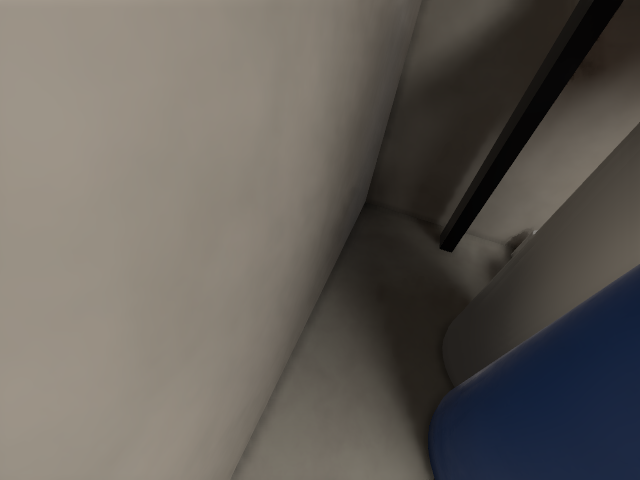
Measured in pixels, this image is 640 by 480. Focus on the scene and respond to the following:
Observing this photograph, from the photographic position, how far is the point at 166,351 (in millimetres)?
272

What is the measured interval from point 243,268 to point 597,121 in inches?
70.14

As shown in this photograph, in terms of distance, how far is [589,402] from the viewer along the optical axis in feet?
1.33

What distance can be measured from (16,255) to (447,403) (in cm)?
107.3

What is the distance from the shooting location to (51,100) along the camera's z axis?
0.403ft

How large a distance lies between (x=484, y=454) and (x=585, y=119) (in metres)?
1.55

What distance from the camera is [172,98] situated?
0.18 m

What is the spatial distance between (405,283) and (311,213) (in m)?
0.98

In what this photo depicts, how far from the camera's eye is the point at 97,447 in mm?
226

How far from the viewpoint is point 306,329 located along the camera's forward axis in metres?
1.16

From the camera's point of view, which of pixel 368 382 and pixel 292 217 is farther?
pixel 368 382

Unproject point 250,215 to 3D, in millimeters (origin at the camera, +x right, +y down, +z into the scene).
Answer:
(-95, -34, 344)

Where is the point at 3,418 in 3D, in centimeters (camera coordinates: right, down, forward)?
(-18.7, 10.6, 14.9)

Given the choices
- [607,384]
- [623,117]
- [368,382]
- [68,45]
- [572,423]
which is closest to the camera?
[68,45]

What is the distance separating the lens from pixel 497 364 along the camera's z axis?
0.69 m

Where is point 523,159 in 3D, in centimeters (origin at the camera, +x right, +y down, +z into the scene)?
(114.4, -45.3, 141.5)

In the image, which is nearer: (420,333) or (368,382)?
(368,382)

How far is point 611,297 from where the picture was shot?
1.432ft

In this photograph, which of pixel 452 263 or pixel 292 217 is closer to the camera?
pixel 292 217

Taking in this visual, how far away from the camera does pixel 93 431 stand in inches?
8.47

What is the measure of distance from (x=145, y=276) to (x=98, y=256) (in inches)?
1.84

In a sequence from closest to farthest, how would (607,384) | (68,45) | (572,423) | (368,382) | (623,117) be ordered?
(68,45)
(607,384)
(572,423)
(368,382)
(623,117)

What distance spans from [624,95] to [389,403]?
1693 mm
